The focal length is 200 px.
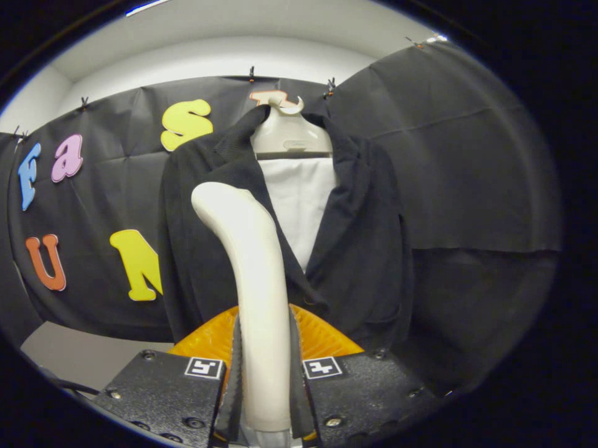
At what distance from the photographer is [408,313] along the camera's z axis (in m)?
0.349

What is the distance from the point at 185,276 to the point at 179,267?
17 millimetres

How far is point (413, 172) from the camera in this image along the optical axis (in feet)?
1.568

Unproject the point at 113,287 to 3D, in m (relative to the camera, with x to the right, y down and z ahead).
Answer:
(-0.648, 0.267, 0.444)

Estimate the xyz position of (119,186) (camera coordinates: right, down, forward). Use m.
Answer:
(-0.564, -0.146, 0.435)

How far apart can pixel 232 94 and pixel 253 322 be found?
79.8cm

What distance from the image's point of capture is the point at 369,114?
0.550 m

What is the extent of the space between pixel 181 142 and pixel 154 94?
30.2cm

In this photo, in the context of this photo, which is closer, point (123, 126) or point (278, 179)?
point (278, 179)

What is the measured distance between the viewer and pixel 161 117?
1.521ft

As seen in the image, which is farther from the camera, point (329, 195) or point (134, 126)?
point (134, 126)

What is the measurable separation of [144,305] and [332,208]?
0.726 meters

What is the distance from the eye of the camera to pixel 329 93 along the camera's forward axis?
684 mm

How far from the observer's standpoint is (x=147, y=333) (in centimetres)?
49.7

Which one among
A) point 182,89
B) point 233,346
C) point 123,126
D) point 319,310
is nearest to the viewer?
point 233,346

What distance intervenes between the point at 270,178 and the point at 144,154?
53.3 cm

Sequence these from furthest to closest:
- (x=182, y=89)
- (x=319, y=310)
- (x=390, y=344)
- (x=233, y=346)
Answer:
(x=182, y=89) → (x=390, y=344) → (x=319, y=310) → (x=233, y=346)

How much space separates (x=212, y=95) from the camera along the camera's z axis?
1.732ft

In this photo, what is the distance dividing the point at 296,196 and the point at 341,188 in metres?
0.064

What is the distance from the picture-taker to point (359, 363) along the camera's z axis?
0.199ft

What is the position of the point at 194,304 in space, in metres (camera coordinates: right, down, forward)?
(-0.141, 0.131, 0.231)

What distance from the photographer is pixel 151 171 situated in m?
0.481

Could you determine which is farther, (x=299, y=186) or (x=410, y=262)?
(x=410, y=262)
